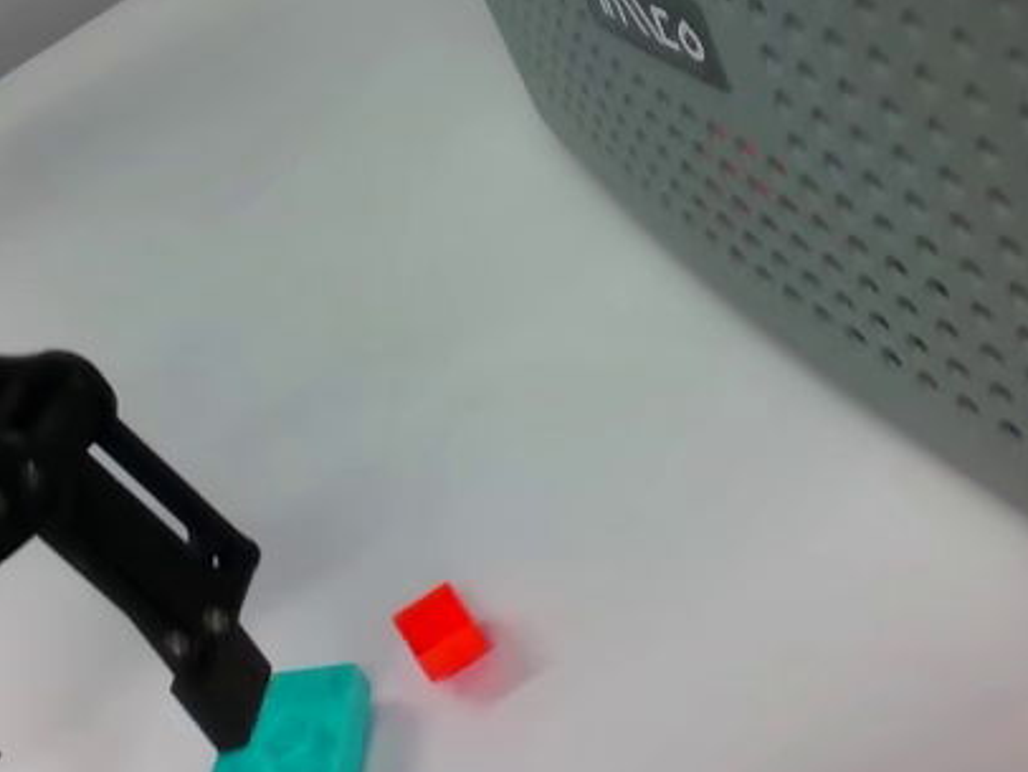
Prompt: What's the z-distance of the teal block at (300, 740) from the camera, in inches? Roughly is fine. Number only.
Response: 13

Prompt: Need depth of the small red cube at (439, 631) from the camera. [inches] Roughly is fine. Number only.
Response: 13

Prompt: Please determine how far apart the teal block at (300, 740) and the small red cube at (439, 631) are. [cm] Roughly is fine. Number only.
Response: 4

